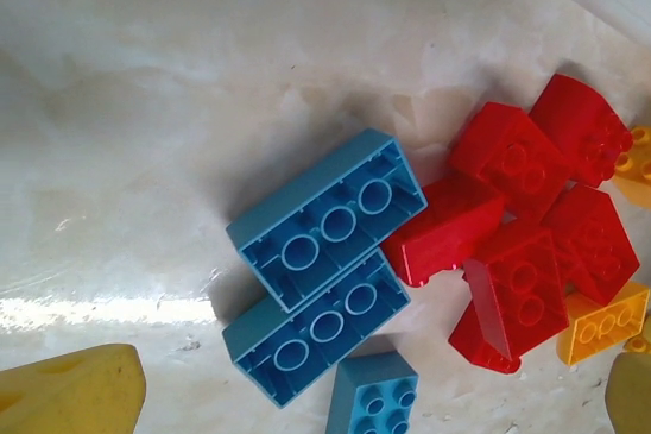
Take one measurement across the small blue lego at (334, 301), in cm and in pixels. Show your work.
Actual size ≈ 6.3 cm
Edge pixels: (246, 374), (385, 260)
Size in the image = √((385 − 246)² + (374 − 260)²) = 180 px
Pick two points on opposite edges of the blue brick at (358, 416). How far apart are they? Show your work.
Actual size ≈ 3.6 cm
Edge pixels: (329, 411), (407, 426)
Size in the image = √((407 − 329)² + (426 − 411)²) = 79 px
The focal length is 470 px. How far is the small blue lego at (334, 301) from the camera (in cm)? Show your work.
Distance from the camera = focal length × actual size / size in the image = 470 × 6.3 / 180 = 16.4 cm
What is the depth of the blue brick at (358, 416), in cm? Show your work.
Distance from the camera = focal length × actual size / size in the image = 470 × 3.6 / 79 = 21.4 cm
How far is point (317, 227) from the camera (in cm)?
15.9
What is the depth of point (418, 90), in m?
0.18
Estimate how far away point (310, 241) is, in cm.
15.7
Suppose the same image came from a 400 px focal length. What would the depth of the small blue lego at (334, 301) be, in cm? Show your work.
Distance from the camera = focal length × actual size / size in the image = 400 × 6.3 / 180 = 14.0 cm
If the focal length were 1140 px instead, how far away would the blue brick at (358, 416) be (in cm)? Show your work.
Distance from the camera = focal length × actual size / size in the image = 1140 × 3.6 / 79 = 51.9 cm
